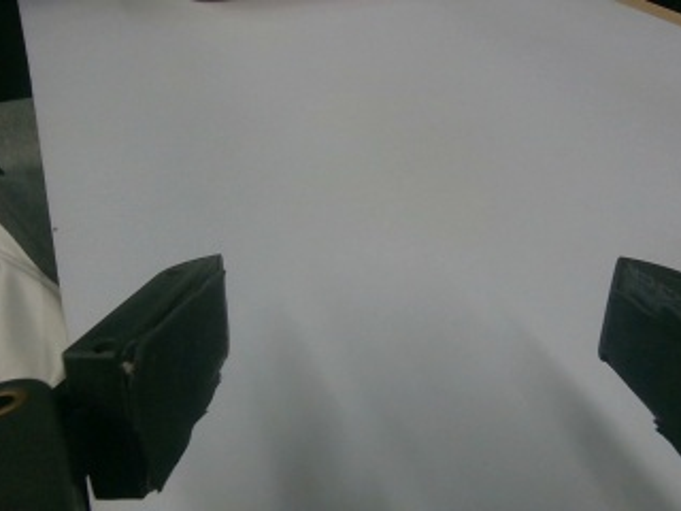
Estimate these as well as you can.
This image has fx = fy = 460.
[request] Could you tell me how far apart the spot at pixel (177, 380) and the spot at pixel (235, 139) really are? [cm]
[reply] About 20.7 centimeters.
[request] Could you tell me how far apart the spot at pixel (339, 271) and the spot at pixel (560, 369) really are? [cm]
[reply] About 9.2 centimeters.
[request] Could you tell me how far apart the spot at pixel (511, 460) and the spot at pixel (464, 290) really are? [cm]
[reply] About 6.8 centimeters.
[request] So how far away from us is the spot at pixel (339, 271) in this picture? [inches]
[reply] About 7.7 inches.
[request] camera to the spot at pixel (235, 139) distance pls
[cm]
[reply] About 26.3 centimeters.
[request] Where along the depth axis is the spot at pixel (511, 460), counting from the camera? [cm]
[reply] About 13.9 centimeters.
